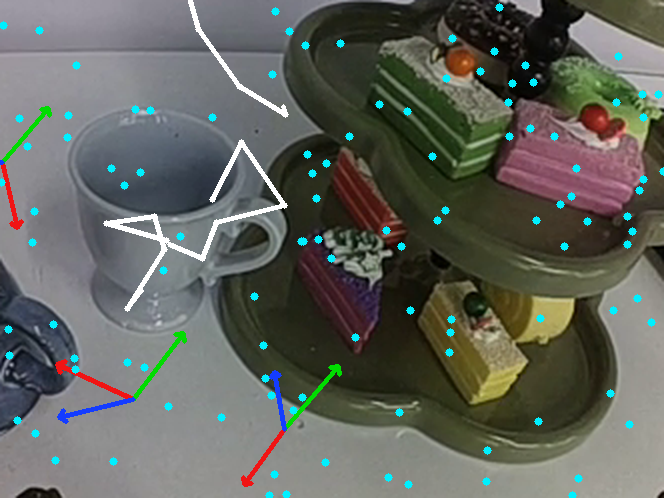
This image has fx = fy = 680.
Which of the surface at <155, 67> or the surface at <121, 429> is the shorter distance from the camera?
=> the surface at <121, 429>
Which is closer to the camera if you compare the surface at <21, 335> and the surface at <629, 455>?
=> the surface at <21, 335>
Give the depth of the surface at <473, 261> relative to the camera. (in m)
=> approximately 0.267 m
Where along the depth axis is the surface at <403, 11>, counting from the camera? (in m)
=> approximately 0.383 m
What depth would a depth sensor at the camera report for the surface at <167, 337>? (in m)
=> approximately 0.366 m
